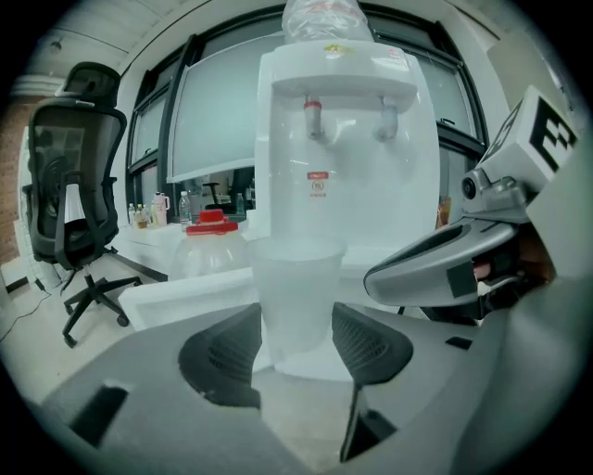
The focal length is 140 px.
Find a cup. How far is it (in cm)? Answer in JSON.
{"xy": [295, 292], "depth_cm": 8.6}
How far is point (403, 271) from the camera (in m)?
0.073
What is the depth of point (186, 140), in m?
0.826
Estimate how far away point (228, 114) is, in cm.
73.7
